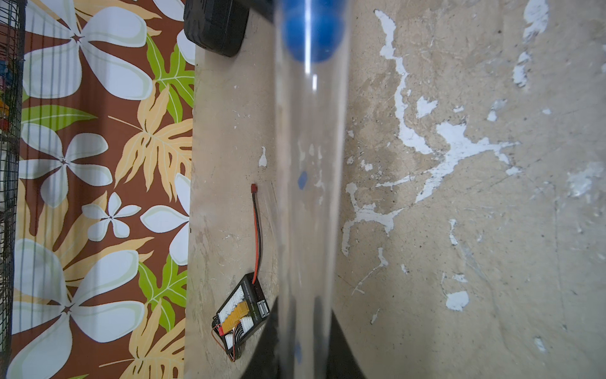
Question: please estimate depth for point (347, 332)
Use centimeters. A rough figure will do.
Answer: 22 centimeters

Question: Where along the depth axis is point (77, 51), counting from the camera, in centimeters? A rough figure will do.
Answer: 42 centimeters

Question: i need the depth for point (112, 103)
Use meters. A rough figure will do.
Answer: 0.46 meters

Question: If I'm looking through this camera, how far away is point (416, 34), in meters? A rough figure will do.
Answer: 0.18 meters

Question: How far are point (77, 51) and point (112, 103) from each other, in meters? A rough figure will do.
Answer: 0.10 meters

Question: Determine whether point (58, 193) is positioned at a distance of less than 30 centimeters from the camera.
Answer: no

